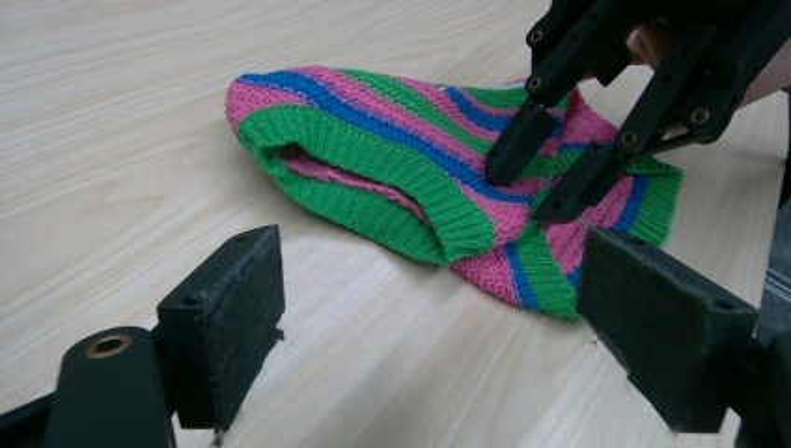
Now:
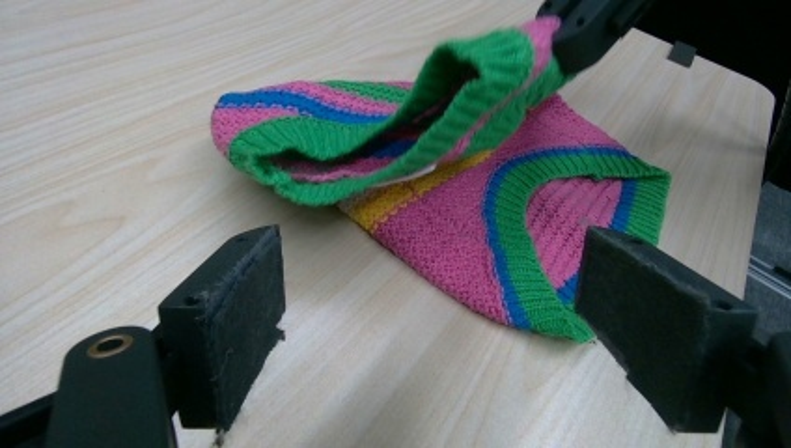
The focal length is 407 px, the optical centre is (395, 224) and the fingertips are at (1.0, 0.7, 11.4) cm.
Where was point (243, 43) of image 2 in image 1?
[274, 40]
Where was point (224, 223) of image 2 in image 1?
[255, 205]
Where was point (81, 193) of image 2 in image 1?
[123, 174]
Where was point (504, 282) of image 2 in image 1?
[514, 265]
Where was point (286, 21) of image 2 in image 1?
[314, 20]
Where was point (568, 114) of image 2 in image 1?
[583, 111]
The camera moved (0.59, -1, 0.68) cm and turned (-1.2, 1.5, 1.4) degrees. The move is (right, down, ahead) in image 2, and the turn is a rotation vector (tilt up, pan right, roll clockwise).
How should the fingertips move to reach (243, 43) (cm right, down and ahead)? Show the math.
Same point in image 1: (274, 40)
Lens distortion: small
With the camera's turn undone = (274, 40) rotated by (1.2, -1.5, -1.4) degrees = (256, 31)
Disparity in x = 256 - 243 = 13 px
Pixels from centre = 256 - 395 = -139 px
Depth = (focal length * move right - pixels from centre * move ahead) / disparity = (407 * 0.59 - (-139) * 0.68) / 13 = (240.13 - (-94.52)) / 13 = 334.65 / 13 = 25.7 cm
Right of the camera = (x - centre x) * depth / focal length = (243 - 395) * 25.7 / 407 = -9.6 cm
Down from the camera = (y - centre y) * depth / focal length = (43 - 224) * 25.7 / 407 = -11.4 cm
From the fingertips = (right, down, depth) - fingertips = (-9.6, -11.4, 25.7) - (1.0, 0.7, 11.4) = (-10.6, -12.1, 14.3) cm
Between the fingers? no
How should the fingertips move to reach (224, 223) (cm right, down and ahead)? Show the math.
Same point in image 1: (255, 205)
Lens distortion: small
With the camera's turn undone = (255, 205) rotated by (1.2, -1.5, -1.4) degrees = (242, 200)
Disparity in y = 200 - 223 = -23 px
Pixels from centre = 200 - 224 = -24 px
Depth = (focal length * move down - pixels from centre * move ahead) / disparity = (407 * (-1) - (-24) * 0.68) / (-23) = (-407 - (-16.32)) / (-23) = -390.68 / (-23) = 17.0 cm
Right of the camera = (x - centre x) * depth / focal length = (224 - 395) * 17.0 / 407 = -7.1 cm
Down from the camera = (y - centre y) * depth / focal length = (223 - 224) * 17.0 / 407 = 0.0 cm
From the fingertips = (right, down, depth) - fingertips = (-7.1, 0.0, 17.0) - (1.0, 0.7, 11.4) = (-8.1, -0.7, 5.6) cm
Between the fingers? no
